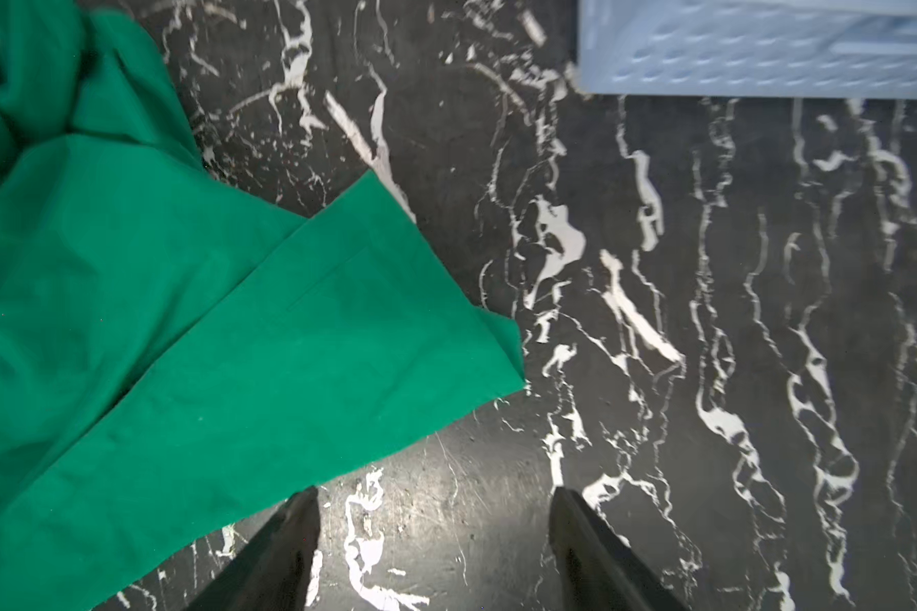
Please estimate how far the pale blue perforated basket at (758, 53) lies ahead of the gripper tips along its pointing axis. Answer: Approx. 4.8 inches.
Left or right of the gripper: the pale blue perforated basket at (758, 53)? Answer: Right.
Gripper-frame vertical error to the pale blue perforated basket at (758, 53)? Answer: 4.5 inches up.
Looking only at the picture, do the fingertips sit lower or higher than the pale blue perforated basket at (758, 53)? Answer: Lower.
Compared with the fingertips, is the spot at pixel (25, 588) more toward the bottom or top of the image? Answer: Bottom.
